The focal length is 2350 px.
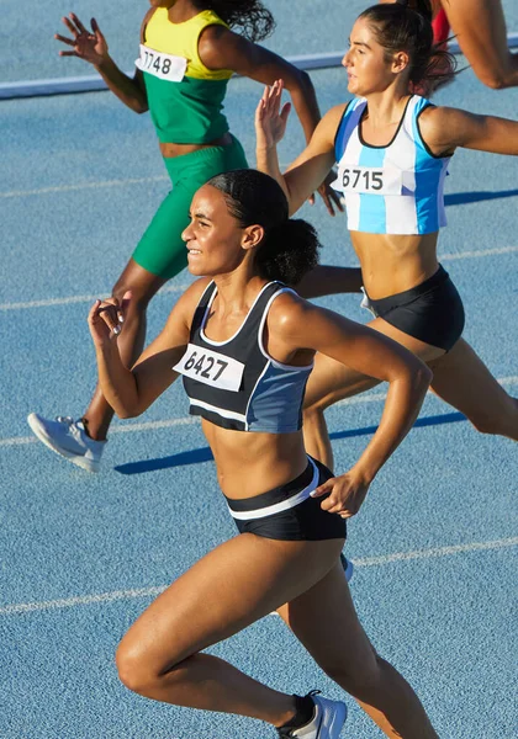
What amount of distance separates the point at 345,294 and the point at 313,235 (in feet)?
25.5

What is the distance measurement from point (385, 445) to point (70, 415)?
5.82m

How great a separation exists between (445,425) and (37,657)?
3.64 metres

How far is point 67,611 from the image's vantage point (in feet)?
30.6

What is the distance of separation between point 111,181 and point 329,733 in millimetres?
12048

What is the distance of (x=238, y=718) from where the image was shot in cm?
813

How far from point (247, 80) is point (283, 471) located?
16.5 metres

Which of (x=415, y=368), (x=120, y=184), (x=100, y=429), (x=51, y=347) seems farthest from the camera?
(x=120, y=184)

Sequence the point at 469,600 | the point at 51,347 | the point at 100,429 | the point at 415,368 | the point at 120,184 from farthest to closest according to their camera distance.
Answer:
1. the point at 120,184
2. the point at 51,347
3. the point at 100,429
4. the point at 469,600
5. the point at 415,368

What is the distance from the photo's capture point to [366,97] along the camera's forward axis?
9211 millimetres

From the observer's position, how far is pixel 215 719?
810cm

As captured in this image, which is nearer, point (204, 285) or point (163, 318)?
point (204, 285)

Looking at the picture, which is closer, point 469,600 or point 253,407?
point 253,407

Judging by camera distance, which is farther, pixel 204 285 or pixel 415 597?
pixel 415 597

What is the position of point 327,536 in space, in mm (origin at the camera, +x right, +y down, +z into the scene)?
(197, 481, 6766)

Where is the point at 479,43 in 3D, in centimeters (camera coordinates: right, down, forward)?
(88, -131, 941)

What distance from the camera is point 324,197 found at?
11.4 meters

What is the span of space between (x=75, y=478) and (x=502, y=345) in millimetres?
3109

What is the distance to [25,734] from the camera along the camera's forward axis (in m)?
8.02

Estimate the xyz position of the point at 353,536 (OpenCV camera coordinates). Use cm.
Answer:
(41, 72, 1013)

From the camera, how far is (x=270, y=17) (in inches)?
464

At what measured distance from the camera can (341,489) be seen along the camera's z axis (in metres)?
6.53

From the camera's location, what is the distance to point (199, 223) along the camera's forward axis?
692 centimetres
